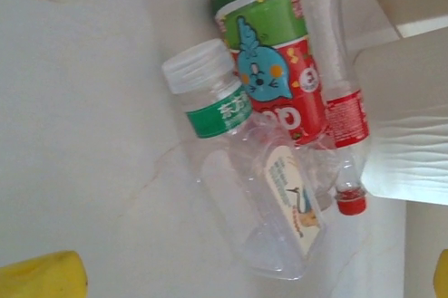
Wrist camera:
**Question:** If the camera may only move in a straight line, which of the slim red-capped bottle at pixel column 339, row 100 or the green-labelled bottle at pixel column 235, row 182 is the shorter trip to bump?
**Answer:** The green-labelled bottle

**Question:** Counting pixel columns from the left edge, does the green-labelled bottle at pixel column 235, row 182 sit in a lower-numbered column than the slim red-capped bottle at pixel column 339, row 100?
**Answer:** Yes

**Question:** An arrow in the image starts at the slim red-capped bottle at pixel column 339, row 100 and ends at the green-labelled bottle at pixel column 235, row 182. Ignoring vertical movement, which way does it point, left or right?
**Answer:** Left

